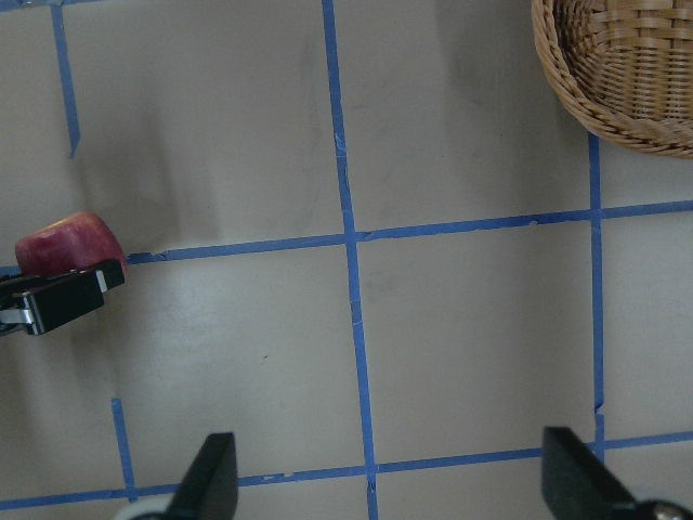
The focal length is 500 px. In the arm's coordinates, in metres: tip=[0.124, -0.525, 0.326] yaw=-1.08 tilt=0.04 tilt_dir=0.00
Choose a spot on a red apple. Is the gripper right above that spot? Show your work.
Red apple: pixel (80, 241)
Going straight down, the gripper lands at: (355, 294)
Error right in the picture: about -0.223 m
Error up in the picture: about 0.059 m
Picture right, in the arm's axes = (cos(yaw), sin(yaw)) = (cos(-1.08), sin(-1.08)) = (0.471, -0.882)
Picture up, in the arm's axes = (-sin(yaw), cos(yaw)) = (0.882, 0.471)
Move = error right * picture right + error up * picture up = -0.223 * (0.471, -0.882) + 0.059 * (0.882, 0.471) = (-0.053, 0.224) m
New position = tip + move = (0.124, -0.525) + (-0.053, 0.224) = (0.071, -0.301) m
Length of the move = sqrt((-0.053)^2 + 0.224^2) = 0.230 m
Lined up (within 0.02 m)? 0.230 >= 0.02, so no
